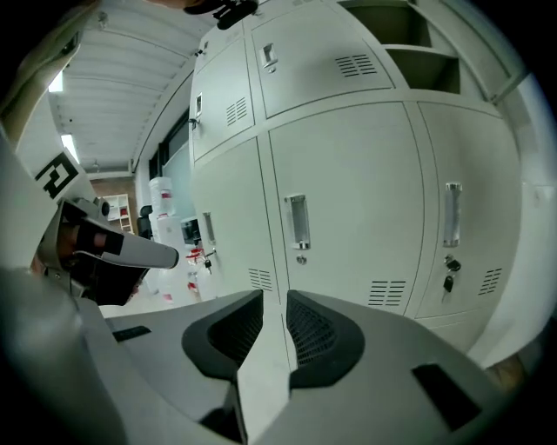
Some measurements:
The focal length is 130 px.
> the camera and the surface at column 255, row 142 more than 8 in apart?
Yes
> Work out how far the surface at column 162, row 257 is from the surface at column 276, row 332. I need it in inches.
Approx. 15.6 in
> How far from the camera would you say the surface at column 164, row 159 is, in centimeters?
Approx. 210.8 cm
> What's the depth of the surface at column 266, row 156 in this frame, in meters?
Approx. 0.251 m
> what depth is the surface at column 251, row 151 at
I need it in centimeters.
Approx. 26.5 cm
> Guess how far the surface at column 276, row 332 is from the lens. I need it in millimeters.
Approx. 339 mm
